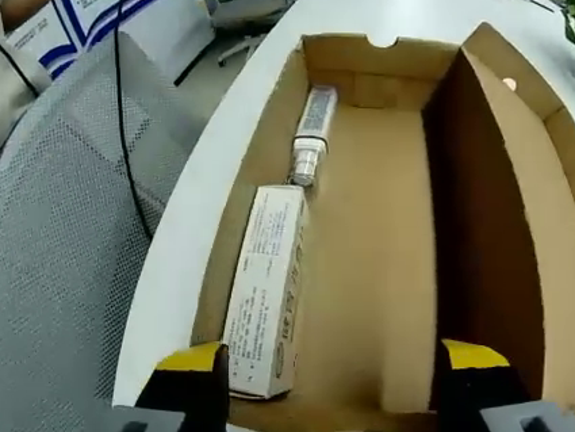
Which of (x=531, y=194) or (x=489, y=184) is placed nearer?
(x=531, y=194)

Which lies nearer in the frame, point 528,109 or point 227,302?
point 227,302

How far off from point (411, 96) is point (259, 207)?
0.687ft

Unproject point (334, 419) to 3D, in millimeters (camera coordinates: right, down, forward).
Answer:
(19, 97, 110)

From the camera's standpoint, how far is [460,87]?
0.20 meters

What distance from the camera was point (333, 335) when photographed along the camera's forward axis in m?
0.18

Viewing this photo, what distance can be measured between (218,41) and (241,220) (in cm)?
263.0

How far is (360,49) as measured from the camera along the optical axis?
0.23 metres

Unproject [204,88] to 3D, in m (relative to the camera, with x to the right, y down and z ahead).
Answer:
(-0.593, -0.866, 1.777)

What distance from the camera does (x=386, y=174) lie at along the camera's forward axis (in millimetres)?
237

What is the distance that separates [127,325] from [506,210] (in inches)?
11.66

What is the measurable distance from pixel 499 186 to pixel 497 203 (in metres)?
0.01

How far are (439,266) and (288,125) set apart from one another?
6.40 inches

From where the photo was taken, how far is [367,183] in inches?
9.25

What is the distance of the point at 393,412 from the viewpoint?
13.8 cm

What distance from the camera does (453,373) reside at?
7.3cm

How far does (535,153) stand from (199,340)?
25.4 cm

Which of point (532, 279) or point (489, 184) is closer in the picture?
point (532, 279)

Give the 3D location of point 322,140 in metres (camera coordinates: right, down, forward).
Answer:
(0.029, -0.064, 0.235)

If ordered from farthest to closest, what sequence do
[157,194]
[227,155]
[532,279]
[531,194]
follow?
[157,194]
[227,155]
[531,194]
[532,279]

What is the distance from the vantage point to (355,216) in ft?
0.73

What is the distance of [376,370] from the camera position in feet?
0.53

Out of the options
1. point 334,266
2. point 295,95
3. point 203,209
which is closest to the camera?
point 334,266
